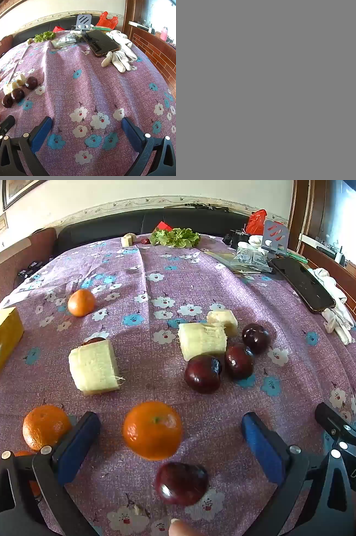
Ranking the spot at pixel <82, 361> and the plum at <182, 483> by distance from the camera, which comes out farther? I think the spot at pixel <82, 361>.
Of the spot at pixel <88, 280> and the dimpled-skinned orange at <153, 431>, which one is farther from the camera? My answer is the spot at pixel <88, 280>.
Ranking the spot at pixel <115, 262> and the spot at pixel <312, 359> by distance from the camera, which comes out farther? the spot at pixel <115, 262>
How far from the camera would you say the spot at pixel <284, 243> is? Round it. Somewhere near 9 inches.
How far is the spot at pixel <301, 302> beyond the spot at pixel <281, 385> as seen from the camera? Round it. The gap is 4 inches.
